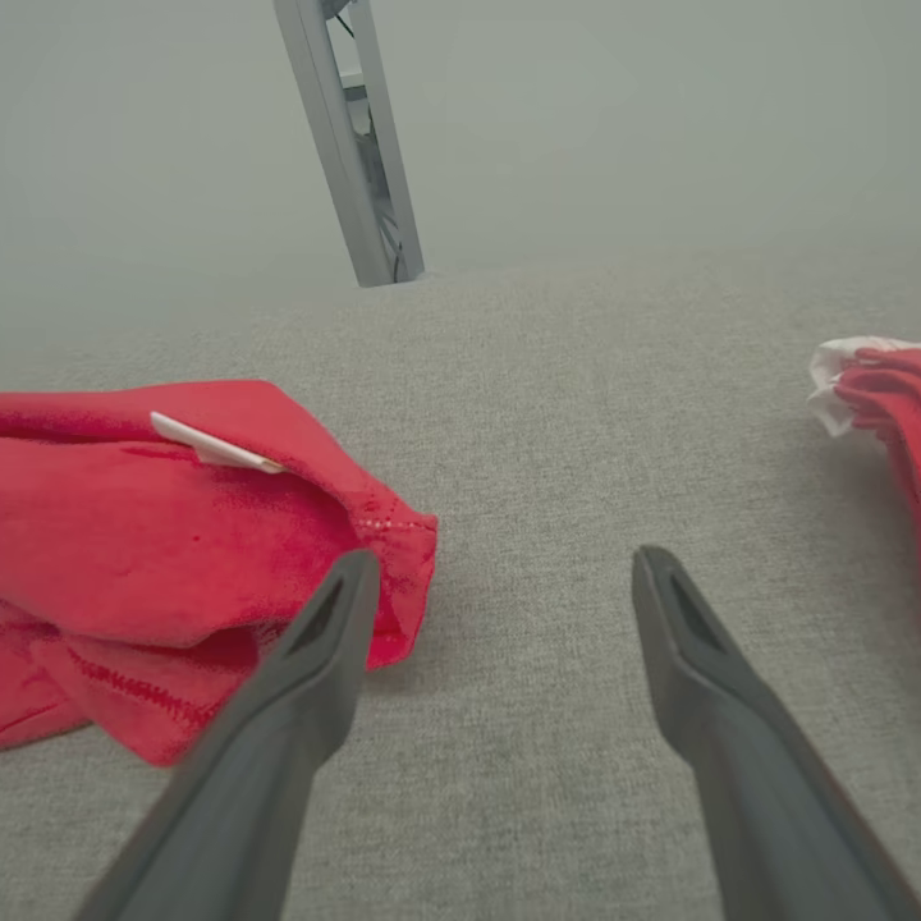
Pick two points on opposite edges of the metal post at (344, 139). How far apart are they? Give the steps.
Real size ≈ 7.3 cm
Edges: (316, 146), (394, 129)
Apparent size = √((394 − 316)² + (146 − 129)²) = 80 px
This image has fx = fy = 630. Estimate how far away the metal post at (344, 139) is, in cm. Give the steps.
Distance from the camera = focal length × real size ÷ apparent size = 630 × 7.3 ÷ 80 = 57.5 cm
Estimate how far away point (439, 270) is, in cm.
66.0
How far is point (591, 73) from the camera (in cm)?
54.7
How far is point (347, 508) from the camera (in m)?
0.14
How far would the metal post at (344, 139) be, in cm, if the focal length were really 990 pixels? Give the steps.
Distance from the camera = focal length × real size ÷ apparent size = 990 × 7.3 ÷ 80 = 90.3 cm
